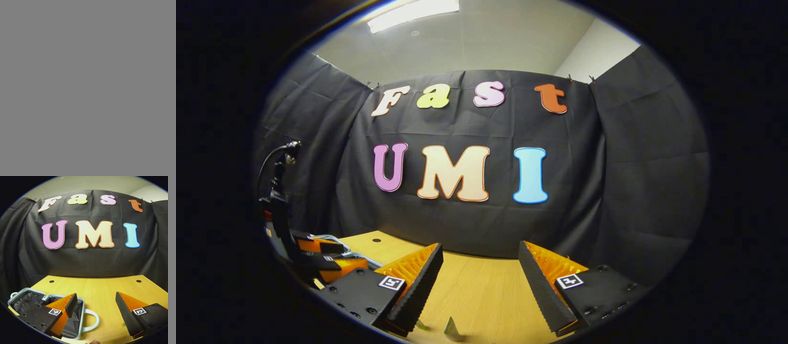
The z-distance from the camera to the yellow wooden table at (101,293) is 17.9 inches.
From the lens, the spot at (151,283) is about 16.7 inches away.
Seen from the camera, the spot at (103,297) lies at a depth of 16.0 inches.
